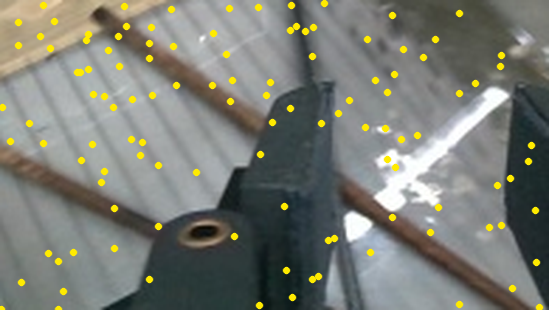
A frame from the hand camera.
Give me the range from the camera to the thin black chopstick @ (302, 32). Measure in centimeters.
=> 24.5 centimeters
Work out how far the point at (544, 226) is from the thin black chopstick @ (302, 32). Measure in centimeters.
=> 17.3 centimeters
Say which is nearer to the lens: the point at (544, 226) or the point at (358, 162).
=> the point at (544, 226)
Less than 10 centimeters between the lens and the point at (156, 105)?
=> no
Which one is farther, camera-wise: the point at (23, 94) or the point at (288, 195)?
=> the point at (23, 94)
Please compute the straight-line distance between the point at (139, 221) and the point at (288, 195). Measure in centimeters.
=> 14.5 centimeters
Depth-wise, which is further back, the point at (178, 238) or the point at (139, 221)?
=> the point at (139, 221)
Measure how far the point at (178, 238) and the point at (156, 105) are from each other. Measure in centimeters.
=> 16.7 centimeters
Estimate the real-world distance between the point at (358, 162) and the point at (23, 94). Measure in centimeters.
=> 12.6 centimeters
